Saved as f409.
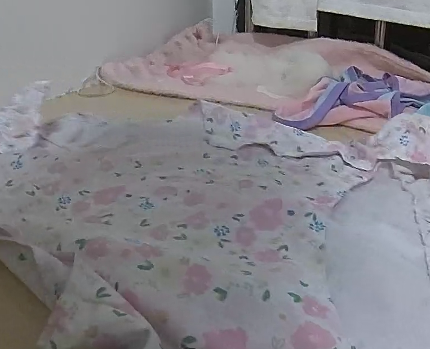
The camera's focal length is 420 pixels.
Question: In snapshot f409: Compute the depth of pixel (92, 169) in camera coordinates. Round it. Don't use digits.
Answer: Twelve inches

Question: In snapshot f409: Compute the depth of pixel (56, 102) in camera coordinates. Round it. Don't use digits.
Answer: Twenty-two inches

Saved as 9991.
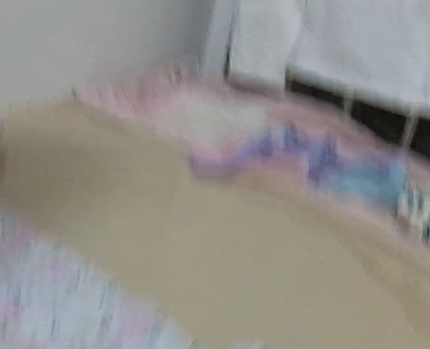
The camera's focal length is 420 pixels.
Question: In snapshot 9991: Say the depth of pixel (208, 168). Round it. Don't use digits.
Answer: Twenty inches

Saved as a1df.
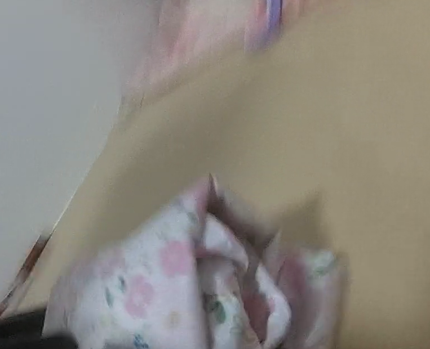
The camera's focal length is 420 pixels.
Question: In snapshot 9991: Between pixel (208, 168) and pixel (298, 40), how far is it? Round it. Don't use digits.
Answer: Fifteen inches

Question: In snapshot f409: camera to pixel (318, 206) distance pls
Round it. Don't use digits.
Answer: Eleven inches

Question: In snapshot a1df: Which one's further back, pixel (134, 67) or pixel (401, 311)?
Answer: Pixel (134, 67)

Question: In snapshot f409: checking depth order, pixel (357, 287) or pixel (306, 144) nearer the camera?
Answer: Pixel (357, 287)

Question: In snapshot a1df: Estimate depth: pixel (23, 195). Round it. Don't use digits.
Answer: Twenty-three inches

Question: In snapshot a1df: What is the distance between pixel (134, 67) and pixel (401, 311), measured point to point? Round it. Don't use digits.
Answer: Twenty-eight inches

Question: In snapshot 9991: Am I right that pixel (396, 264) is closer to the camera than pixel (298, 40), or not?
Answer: Yes

